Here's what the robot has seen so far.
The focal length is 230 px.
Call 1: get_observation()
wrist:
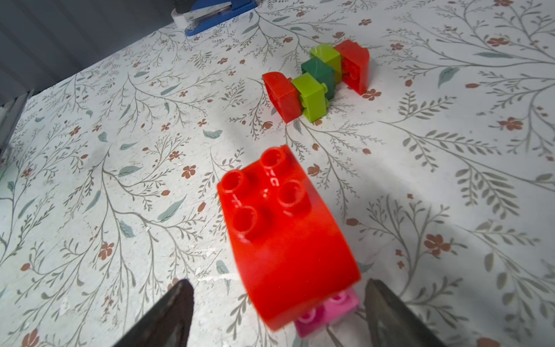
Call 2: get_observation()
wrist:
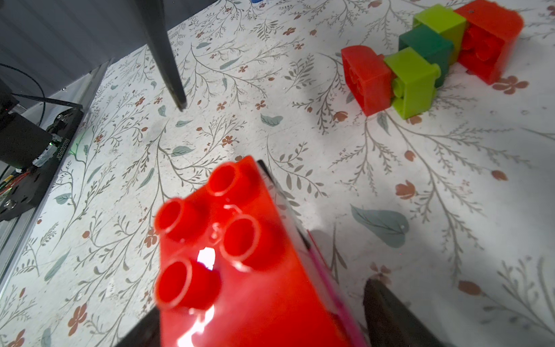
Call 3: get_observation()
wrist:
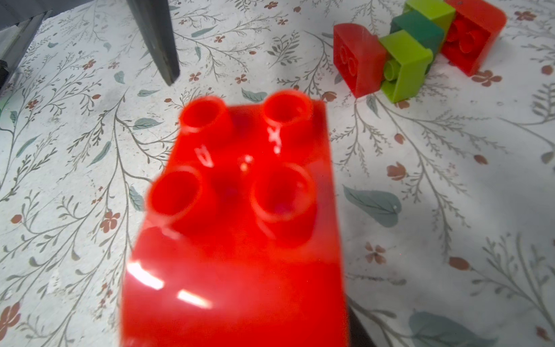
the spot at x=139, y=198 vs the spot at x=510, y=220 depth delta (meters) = 0.057
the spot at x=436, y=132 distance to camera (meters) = 0.146
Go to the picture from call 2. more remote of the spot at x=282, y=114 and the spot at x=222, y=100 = spot at x=222, y=100
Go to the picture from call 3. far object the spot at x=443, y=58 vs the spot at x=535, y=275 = spot at x=443, y=58
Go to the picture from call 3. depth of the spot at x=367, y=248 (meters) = 0.122
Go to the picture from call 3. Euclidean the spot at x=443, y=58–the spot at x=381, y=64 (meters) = 0.066
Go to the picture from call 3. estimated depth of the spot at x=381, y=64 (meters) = 0.155
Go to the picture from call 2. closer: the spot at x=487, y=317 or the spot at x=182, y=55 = spot at x=487, y=317
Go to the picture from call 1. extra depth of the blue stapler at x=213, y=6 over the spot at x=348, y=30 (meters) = 0.125
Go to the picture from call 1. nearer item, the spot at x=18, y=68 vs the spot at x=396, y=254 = spot at x=396, y=254
